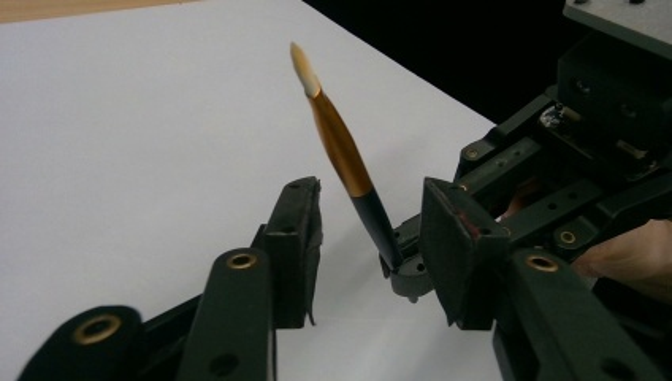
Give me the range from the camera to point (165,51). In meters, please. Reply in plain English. Around 0.340 m.
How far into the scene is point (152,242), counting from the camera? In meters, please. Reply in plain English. Depth: 0.209 m.
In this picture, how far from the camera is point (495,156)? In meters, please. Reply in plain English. Around 0.166 m.
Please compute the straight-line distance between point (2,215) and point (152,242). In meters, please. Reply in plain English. ~0.079 m
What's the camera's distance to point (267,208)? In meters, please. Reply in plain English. Its depth is about 0.254 m.
